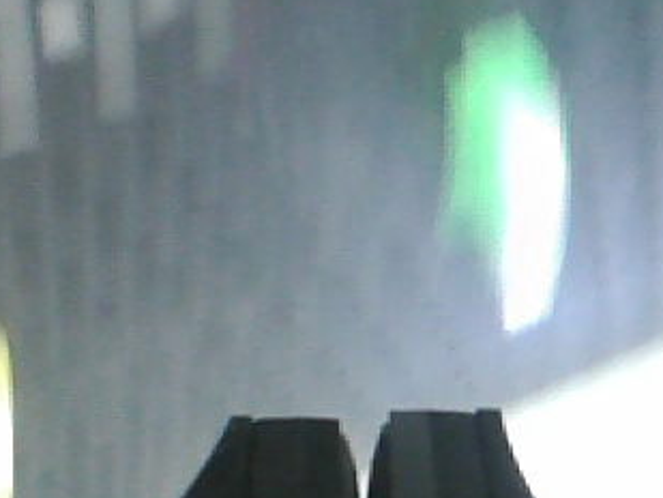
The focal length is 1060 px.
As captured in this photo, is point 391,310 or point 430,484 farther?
point 391,310

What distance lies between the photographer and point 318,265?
25.4 centimetres

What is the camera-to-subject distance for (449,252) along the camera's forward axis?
270mm

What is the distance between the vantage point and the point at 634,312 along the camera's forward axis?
0.334m

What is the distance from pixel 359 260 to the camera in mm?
259

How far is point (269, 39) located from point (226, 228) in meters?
0.052

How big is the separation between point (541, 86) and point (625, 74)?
22mm

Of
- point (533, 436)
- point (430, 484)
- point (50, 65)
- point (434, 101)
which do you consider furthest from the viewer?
point (533, 436)

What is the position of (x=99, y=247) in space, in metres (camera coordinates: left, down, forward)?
(0.049, 0.000, 0.223)

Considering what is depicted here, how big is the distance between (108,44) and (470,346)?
0.165 meters

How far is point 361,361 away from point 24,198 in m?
0.121

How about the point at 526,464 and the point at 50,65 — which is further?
the point at 526,464

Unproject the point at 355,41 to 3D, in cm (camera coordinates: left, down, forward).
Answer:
(-0.4, -4.0, 20.3)

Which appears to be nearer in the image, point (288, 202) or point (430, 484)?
point (430, 484)

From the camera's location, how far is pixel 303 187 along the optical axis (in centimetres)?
23.0

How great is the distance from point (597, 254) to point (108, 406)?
0.140 m

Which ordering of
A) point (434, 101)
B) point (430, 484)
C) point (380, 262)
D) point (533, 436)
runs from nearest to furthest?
point (430, 484)
point (434, 101)
point (380, 262)
point (533, 436)

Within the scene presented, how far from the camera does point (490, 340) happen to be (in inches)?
12.40

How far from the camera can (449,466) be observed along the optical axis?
0.100m

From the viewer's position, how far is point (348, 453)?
0.105m

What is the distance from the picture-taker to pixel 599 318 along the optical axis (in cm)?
32.8

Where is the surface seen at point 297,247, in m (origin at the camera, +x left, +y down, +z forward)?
(0.008, 0.000, 0.246)

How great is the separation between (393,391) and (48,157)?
0.150 meters
